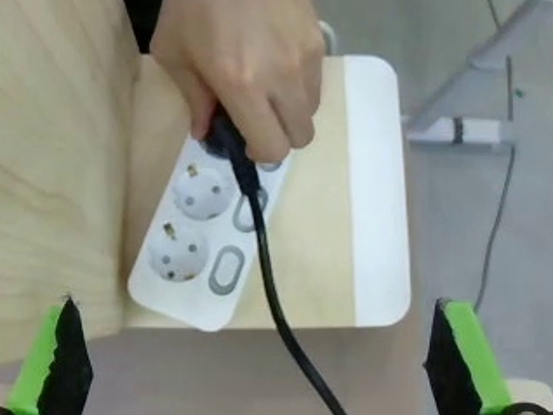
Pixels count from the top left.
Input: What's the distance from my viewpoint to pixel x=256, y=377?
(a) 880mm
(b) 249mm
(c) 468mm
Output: c
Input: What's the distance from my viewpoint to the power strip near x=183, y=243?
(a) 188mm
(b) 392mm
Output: b
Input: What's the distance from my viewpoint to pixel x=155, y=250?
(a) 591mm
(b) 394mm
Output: b
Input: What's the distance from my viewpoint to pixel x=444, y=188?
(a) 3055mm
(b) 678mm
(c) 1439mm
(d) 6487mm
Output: c
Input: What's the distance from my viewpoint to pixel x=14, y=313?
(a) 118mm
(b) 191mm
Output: b
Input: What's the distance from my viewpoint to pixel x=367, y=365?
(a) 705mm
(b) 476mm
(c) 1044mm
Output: b
